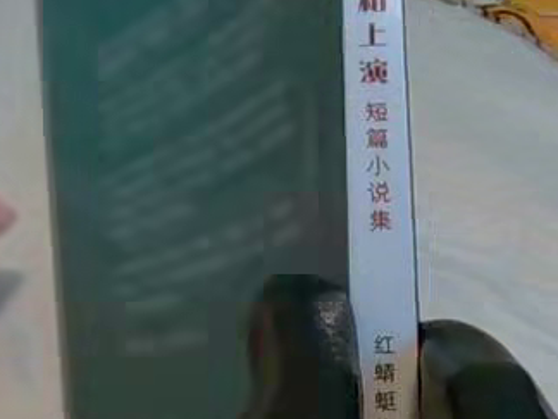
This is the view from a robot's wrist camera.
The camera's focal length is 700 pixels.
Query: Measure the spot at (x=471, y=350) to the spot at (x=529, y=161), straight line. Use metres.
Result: 0.516m
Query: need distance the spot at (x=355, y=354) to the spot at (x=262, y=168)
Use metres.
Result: 0.058m
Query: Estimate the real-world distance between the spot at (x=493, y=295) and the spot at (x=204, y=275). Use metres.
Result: 0.286m
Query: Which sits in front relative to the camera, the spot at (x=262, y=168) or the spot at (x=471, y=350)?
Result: The spot at (x=471, y=350)
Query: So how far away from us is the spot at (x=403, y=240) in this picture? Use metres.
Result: 0.091m
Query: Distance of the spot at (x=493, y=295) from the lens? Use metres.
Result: 0.403m
